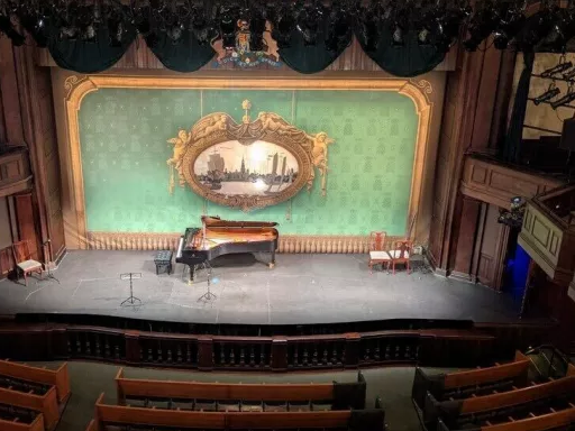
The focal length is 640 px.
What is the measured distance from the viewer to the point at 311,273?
12.1 m

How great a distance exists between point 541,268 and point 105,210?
799 cm

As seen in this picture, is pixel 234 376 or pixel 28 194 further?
pixel 28 194

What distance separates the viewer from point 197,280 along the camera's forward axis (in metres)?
11.5

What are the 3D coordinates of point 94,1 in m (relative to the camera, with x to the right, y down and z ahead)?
(-2.97, -3.30, 9.74)

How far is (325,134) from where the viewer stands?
12.2 meters

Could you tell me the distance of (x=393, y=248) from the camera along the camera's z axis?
13107 millimetres

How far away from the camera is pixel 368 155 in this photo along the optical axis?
12.4 meters

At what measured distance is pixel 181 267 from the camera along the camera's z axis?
39.6ft

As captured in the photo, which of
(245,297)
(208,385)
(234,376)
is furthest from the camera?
(245,297)

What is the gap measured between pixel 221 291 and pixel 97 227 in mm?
3301

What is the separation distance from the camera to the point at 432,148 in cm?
1242

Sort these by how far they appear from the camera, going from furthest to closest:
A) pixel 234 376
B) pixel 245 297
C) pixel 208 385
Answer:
pixel 245 297 → pixel 234 376 → pixel 208 385

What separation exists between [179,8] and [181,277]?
15.4 ft

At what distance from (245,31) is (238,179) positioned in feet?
9.69

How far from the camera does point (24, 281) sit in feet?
37.2

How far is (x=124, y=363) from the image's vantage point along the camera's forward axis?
30.7ft

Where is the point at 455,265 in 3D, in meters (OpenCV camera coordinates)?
(3.09, 0.92, 12.07)

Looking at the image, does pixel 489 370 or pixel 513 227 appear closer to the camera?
pixel 489 370

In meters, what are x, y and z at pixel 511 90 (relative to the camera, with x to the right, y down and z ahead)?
(3.77, -2.11, 11.08)

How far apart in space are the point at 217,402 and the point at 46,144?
20.4 feet

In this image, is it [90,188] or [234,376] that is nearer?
[234,376]

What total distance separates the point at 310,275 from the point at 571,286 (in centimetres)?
494
